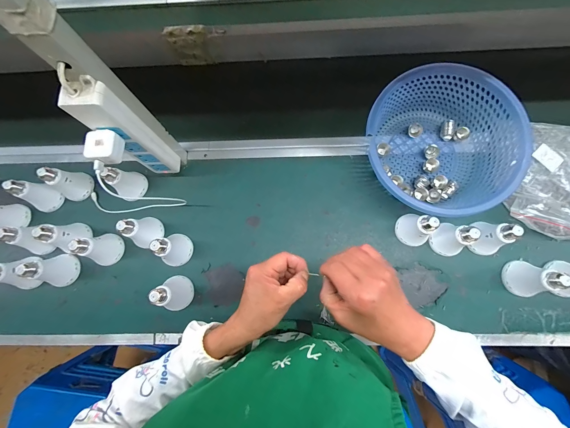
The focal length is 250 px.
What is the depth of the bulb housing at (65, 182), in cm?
52.3
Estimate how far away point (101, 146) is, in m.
0.346
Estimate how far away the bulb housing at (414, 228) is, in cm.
46.9
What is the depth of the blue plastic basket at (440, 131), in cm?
48.7
